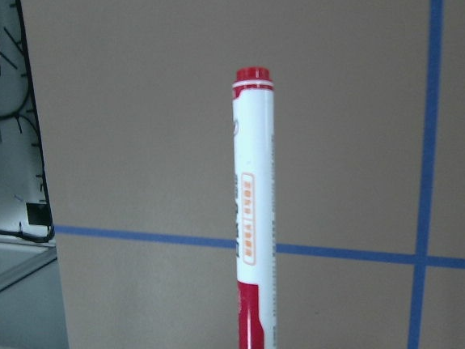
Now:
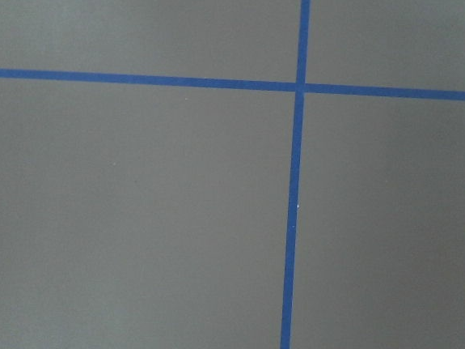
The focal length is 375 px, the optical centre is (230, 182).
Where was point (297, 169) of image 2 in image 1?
out of view
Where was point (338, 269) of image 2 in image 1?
out of view
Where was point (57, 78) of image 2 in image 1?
out of view
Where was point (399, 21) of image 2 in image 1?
out of view
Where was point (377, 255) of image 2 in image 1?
out of view
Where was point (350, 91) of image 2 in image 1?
out of view
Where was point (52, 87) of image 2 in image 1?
out of view
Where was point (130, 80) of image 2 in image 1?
out of view
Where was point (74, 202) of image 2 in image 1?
out of view
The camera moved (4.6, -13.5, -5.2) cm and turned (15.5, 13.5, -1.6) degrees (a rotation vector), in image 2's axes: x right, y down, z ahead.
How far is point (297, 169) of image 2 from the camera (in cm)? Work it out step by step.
Match in image 1: out of view, so can't triangulate
Depth ≈ 40.8 cm
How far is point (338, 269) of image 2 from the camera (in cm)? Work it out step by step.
Match in image 1: out of view, so can't triangulate
Depth ≈ 40.3 cm
